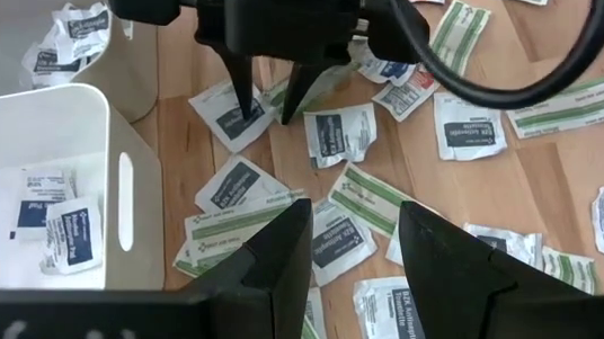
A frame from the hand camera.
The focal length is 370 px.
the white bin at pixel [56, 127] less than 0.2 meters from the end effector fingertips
No.
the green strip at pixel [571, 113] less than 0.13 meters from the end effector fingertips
No.
